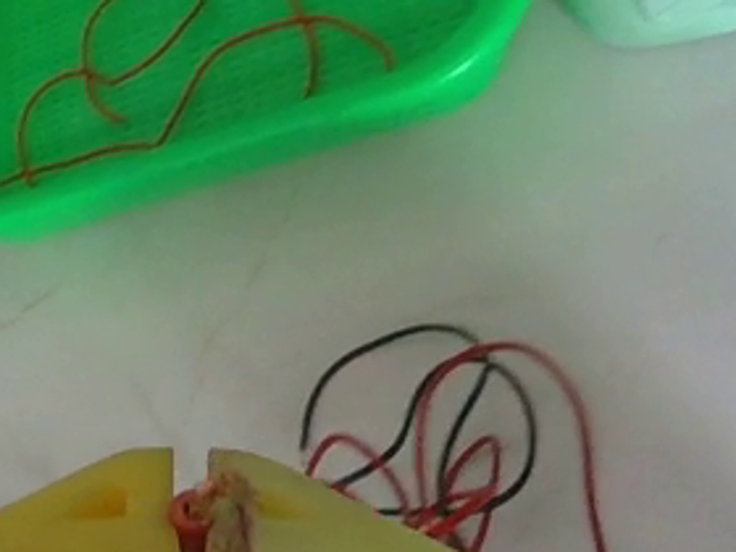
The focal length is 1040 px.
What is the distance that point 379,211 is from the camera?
491 millimetres

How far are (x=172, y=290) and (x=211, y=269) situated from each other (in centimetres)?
2.4

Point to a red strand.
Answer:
(190, 511)

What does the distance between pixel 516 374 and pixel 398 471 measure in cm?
6.4

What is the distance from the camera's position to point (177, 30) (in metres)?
0.54

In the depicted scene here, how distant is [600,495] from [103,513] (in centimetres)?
36.8

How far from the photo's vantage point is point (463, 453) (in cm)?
44.9

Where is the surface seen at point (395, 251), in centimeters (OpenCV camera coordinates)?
(1.1, -1.2, 48.3)

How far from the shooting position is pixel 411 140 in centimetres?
49.4

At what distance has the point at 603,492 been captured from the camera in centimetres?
42.8

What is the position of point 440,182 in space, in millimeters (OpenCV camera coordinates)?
(32, -43, 483)

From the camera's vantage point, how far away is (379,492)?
45.7cm

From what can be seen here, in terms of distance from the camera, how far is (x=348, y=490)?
1.519ft

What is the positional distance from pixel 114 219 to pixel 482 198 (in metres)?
0.20

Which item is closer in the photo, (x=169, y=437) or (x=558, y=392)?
(x=558, y=392)

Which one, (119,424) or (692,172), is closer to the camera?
(692,172)

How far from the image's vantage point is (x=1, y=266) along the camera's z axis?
0.57m

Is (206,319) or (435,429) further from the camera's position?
(206,319)
